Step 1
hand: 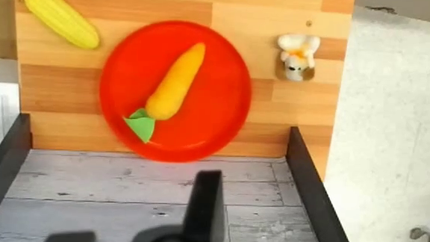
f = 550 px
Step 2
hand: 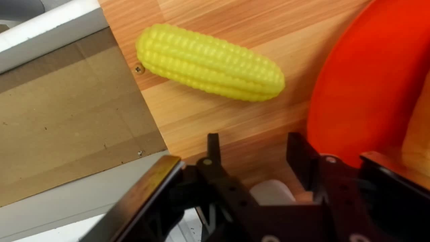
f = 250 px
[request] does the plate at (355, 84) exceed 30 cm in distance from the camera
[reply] nope
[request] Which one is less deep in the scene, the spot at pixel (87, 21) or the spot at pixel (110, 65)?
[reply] the spot at pixel (87, 21)
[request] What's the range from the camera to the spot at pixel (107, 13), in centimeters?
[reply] 16.0 cm
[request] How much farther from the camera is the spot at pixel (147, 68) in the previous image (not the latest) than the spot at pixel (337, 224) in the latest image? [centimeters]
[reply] 60.0 cm
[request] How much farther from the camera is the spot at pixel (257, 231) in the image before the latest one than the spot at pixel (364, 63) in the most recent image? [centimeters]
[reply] 40.7 cm
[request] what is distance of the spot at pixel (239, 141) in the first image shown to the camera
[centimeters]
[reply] 71.5 cm
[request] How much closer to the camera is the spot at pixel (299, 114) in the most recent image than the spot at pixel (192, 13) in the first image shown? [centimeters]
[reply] 48.2 cm
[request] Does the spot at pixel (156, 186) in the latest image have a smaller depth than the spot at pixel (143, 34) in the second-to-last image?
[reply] yep
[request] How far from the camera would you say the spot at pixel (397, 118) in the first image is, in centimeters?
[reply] 128.5 cm
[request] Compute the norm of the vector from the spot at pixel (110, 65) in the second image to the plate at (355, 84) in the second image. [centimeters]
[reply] 22.4 cm
